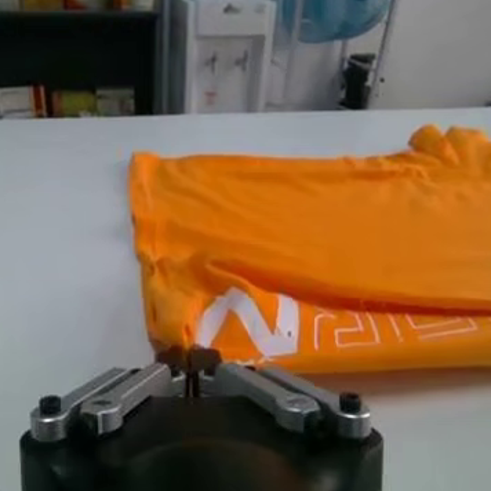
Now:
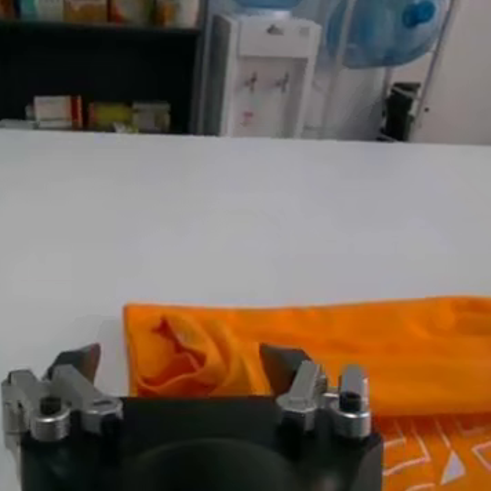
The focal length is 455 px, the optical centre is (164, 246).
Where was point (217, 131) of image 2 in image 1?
[181, 112]
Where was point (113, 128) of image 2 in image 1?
[79, 115]
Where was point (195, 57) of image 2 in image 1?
[154, 39]
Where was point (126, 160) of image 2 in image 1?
[93, 143]
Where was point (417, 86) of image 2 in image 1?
[372, 57]
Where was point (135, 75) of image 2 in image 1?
[97, 61]
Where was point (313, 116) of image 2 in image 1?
[274, 93]
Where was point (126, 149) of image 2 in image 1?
[92, 133]
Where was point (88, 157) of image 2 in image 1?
[57, 143]
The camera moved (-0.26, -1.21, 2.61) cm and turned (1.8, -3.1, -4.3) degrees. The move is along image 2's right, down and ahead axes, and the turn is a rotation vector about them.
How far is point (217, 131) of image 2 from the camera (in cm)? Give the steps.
Match in image 1: (181, 112)
Lens distortion: small
With the camera's turn undone = (181, 112) rotated by (-1.8, 3.1, 4.3) degrees = (215, 129)
Parallax in x = 215 - 217 = -2 px, too small to triangulate
Depth by eye ≈ 159.3 cm
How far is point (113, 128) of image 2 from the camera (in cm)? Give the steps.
Match in image 1: (79, 115)
Lens distortion: small
With the camera's turn undone = (79, 115) rotated by (-1.8, 3.1, 4.3) degrees = (114, 126)
Parallax in y = 126 - 128 = -2 px, too small to triangulate
Depth by eye ≈ 173.4 cm
